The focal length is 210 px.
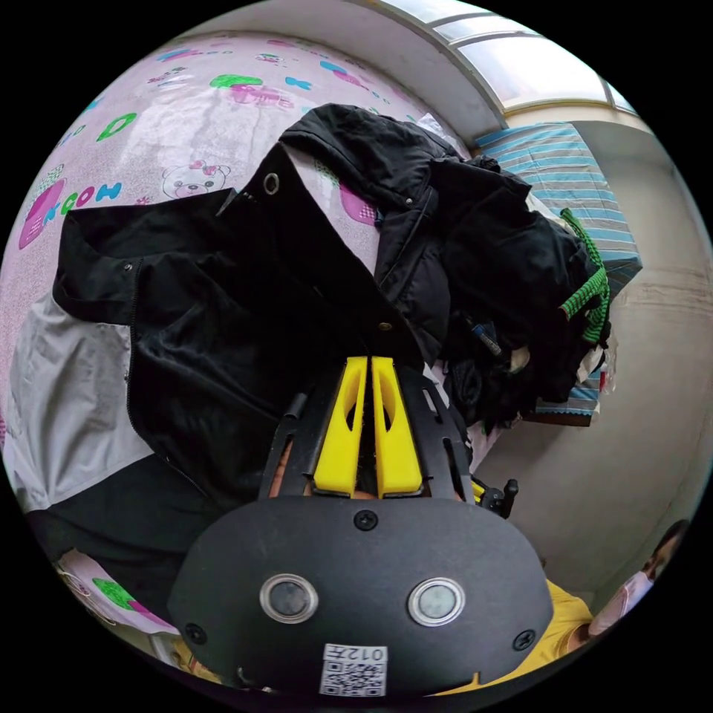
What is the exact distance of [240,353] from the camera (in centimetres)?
24.3

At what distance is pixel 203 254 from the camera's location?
0.192 metres

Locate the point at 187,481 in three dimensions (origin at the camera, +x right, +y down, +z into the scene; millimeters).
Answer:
(-217, 150, 183)

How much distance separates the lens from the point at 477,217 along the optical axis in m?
0.334

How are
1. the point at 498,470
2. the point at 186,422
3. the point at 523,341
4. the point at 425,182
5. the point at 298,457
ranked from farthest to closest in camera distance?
the point at 498,470 > the point at 523,341 > the point at 425,182 > the point at 186,422 > the point at 298,457

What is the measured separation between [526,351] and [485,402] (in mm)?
202

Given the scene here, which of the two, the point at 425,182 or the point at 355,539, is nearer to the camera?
the point at 355,539

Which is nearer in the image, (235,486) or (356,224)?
(235,486)

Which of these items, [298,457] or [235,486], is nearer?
[298,457]

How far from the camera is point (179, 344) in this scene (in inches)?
7.57

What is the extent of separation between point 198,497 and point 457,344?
0.616 m

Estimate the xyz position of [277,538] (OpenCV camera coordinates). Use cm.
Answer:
(-2.2, 4.6, 4.1)

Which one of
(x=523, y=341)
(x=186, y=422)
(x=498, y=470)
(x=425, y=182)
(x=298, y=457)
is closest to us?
(x=298, y=457)

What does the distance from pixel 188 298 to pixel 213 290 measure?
0.112ft

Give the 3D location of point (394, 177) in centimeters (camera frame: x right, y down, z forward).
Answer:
(7.4, -39.1, 33.5)

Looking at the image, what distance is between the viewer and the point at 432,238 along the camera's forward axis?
0.379m

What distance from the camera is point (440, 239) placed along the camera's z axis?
38.6 cm

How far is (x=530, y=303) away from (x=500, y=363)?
183 millimetres

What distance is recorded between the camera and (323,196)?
311 millimetres

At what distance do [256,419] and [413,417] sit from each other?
8.52 inches

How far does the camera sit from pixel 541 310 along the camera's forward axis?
395 mm

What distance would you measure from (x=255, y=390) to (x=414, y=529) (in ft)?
0.830

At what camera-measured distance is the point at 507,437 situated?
1936mm
